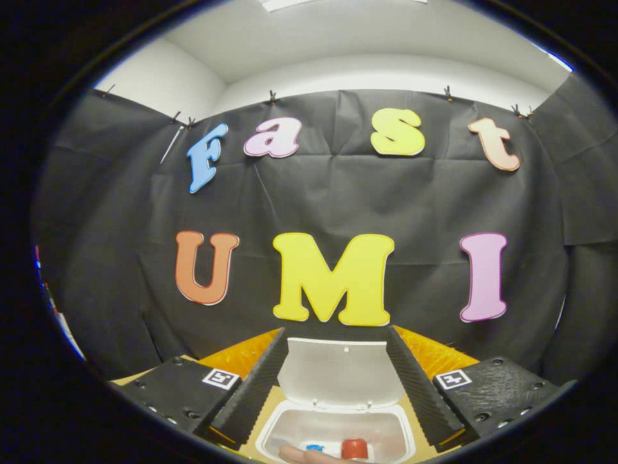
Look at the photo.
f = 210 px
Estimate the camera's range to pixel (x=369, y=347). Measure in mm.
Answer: approximately 205 mm
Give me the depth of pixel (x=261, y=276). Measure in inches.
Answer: approximately 24.5 in
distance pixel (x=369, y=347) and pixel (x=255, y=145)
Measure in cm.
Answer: approximately 80.4 cm
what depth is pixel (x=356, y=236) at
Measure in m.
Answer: approximately 0.566 m
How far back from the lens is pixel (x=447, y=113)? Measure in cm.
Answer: approximately 53.6 cm
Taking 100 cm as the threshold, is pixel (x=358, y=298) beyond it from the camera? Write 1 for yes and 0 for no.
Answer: 0
